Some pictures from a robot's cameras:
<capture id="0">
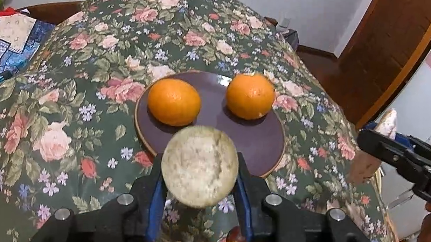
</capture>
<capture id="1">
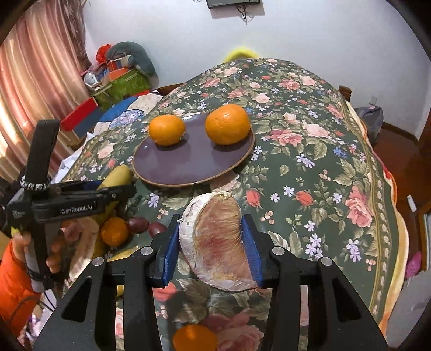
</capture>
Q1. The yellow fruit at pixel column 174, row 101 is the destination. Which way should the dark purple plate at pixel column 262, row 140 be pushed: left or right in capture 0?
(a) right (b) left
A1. (b) left

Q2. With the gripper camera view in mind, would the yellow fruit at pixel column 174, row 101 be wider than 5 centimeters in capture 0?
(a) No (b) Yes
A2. (b) Yes

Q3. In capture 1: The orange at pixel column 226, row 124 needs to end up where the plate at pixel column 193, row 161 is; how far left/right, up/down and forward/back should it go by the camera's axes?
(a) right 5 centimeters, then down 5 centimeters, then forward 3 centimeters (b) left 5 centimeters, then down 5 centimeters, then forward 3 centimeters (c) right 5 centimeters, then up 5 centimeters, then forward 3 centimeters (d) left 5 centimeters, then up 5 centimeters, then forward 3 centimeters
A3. (b) left 5 centimeters, then down 5 centimeters, then forward 3 centimeters

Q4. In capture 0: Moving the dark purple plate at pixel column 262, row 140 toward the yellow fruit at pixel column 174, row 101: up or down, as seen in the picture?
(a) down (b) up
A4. (b) up

